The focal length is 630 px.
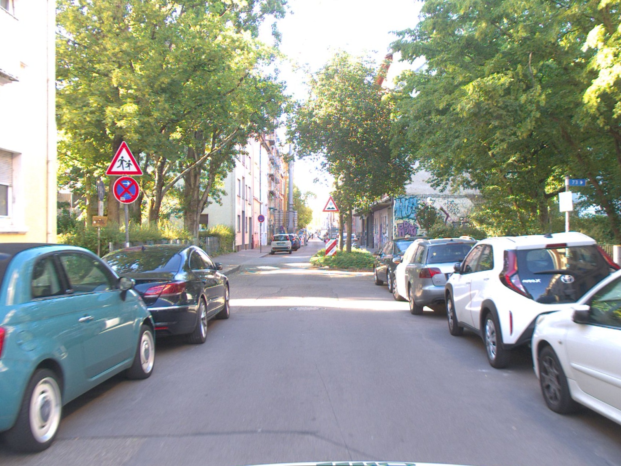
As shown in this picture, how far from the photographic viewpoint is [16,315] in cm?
463

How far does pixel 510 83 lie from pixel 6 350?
44.9ft

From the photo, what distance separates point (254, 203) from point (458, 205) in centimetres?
2300

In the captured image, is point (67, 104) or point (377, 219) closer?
point (67, 104)

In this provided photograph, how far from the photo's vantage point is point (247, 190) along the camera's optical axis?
189 ft

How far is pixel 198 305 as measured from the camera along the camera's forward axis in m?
8.76

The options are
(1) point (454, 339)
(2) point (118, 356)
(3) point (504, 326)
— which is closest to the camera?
(2) point (118, 356)

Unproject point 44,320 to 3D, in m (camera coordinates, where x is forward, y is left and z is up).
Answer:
(4.89, 2.04, -0.64)

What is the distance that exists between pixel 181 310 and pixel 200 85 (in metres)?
14.2

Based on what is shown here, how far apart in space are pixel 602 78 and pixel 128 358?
38.5 feet

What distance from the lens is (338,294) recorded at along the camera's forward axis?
54.3ft

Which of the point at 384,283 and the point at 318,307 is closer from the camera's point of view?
the point at 318,307

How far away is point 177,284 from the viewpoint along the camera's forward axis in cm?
846

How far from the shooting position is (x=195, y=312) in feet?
28.1

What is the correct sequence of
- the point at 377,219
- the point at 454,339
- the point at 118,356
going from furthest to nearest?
the point at 377,219 → the point at 454,339 → the point at 118,356

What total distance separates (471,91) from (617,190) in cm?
532

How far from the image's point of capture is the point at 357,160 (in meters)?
31.6

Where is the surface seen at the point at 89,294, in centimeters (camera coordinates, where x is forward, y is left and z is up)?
(571, 199, -53)

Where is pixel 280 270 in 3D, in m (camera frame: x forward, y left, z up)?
(27.52, 1.30, -1.55)

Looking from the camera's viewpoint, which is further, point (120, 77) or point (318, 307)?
point (120, 77)

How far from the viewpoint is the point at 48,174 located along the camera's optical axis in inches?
575

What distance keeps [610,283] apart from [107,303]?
174 inches

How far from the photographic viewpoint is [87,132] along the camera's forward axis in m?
17.2
